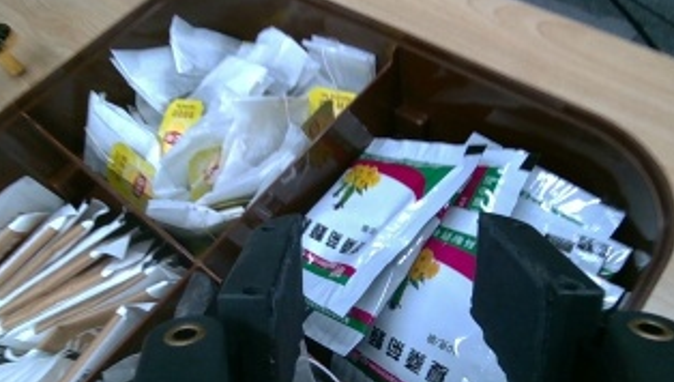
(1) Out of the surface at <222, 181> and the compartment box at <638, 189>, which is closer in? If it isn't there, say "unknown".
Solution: compartment box at <638, 189>
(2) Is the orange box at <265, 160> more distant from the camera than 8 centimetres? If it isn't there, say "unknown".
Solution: unknown
